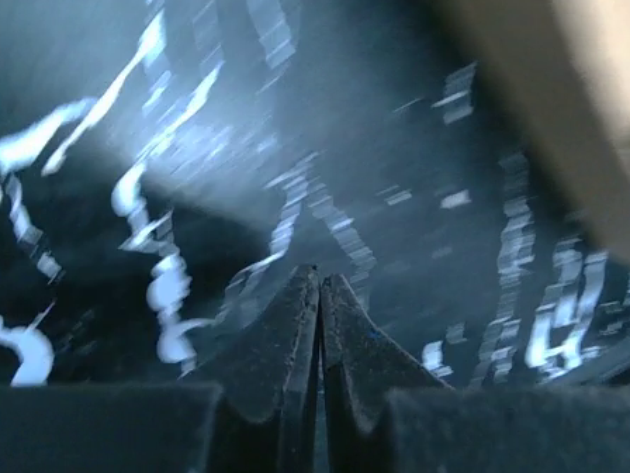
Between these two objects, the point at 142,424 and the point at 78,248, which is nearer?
the point at 142,424

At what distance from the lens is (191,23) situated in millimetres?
129

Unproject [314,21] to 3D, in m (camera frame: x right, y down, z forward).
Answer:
(0.000, -0.052, 0.145)

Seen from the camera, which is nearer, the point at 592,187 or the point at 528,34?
the point at 528,34

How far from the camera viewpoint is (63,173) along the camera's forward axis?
12.4 centimetres

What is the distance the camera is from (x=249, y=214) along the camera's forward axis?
0.153 metres

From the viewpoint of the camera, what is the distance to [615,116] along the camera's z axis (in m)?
0.157

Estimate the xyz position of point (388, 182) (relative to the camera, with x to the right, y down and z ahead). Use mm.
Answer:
(22, -16, 176)

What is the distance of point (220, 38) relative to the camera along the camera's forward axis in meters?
0.133

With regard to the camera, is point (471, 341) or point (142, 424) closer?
point (142, 424)

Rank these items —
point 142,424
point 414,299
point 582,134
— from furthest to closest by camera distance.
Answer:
point 414,299, point 582,134, point 142,424

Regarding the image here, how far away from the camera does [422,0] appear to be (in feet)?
0.530

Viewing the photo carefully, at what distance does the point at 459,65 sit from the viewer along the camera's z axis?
17.7 cm

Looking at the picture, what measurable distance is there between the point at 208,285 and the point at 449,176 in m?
0.084

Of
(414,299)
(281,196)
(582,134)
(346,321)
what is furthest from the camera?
(414,299)

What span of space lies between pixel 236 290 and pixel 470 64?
96mm

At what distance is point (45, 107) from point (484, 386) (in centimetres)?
19.1

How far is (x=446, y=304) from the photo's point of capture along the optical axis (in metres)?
0.211

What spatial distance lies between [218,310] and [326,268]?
0.034 meters

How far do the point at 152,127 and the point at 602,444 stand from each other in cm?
11.7

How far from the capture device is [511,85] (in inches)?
7.14

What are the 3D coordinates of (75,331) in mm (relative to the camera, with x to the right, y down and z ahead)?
(-53, 21, 137)
